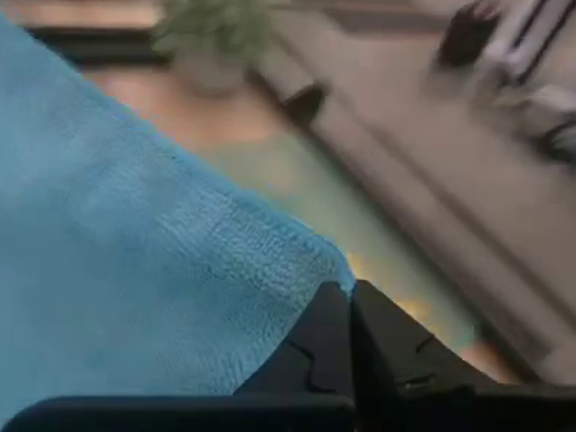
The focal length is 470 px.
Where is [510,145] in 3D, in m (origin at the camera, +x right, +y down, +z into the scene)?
(1.296, -0.410, 2.697)

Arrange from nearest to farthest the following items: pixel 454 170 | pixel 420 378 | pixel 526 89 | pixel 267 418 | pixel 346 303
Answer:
pixel 267 418 < pixel 420 378 < pixel 346 303 < pixel 454 170 < pixel 526 89

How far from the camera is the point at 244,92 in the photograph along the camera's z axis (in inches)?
24.89

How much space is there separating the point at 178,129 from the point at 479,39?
3437 millimetres

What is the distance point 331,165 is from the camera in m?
0.56

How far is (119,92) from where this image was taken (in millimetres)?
554

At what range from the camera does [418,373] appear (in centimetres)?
6.3

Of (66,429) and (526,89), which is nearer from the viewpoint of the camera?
(66,429)

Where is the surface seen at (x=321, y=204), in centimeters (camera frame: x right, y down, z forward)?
(3.5, -1.2, 49.8)

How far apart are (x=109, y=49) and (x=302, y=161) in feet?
0.94

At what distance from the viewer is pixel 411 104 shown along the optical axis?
274.5cm

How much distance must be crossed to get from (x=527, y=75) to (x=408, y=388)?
157.37 inches

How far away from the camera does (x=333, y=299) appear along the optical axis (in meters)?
0.09

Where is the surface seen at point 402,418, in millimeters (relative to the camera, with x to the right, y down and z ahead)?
(15, 27, 61)

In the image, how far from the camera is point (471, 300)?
43.2cm

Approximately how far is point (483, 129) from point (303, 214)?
102.46 inches

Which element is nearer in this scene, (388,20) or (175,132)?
(175,132)

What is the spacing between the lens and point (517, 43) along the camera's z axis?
365.9 centimetres

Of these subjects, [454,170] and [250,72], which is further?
[454,170]

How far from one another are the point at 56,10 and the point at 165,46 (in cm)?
22.3

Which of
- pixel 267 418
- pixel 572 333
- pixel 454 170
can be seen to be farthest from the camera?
pixel 454 170

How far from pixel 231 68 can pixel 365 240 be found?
273mm

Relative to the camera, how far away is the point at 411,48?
343.3 cm
